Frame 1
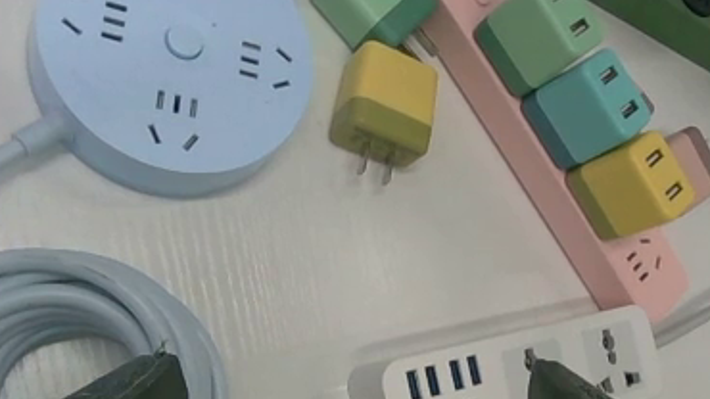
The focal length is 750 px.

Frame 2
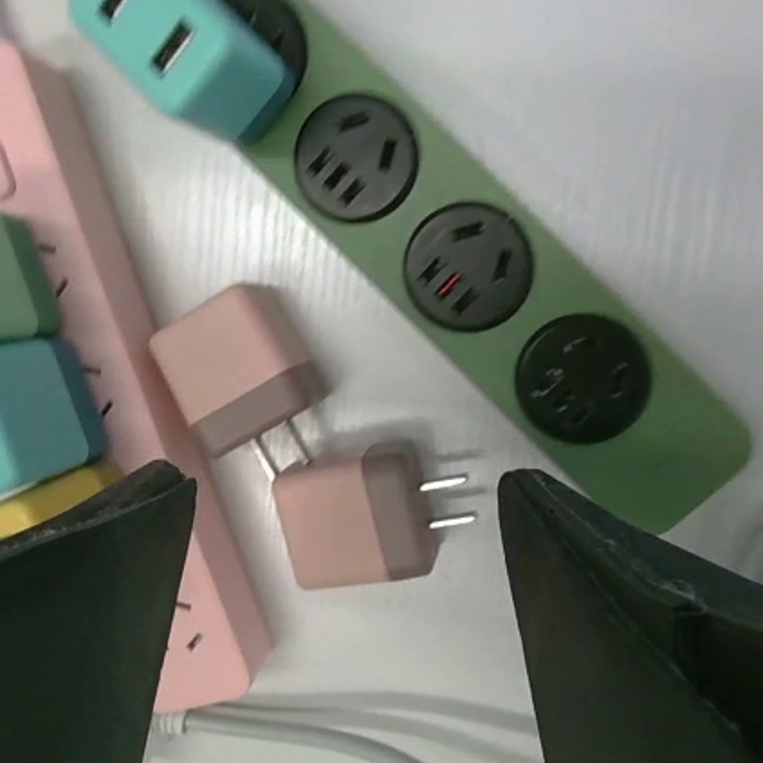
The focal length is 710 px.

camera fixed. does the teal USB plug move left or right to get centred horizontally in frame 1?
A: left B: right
A
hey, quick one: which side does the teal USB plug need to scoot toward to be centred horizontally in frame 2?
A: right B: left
A
